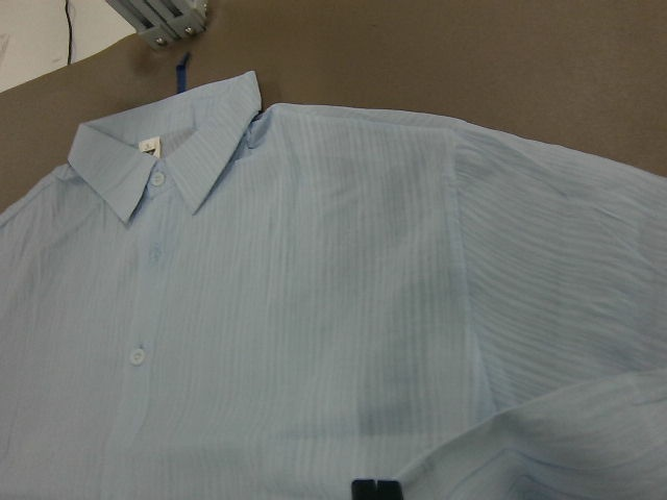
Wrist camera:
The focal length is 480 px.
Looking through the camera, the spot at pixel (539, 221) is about 283 millimeters away.
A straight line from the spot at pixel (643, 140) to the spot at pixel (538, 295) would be 114 millimeters long.
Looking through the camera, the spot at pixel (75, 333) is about 409 millimeters away.
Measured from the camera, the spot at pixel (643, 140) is 284 millimeters away.
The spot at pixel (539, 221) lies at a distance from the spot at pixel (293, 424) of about 195 millimeters.
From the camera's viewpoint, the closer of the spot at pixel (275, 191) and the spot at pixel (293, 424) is the spot at pixel (293, 424).
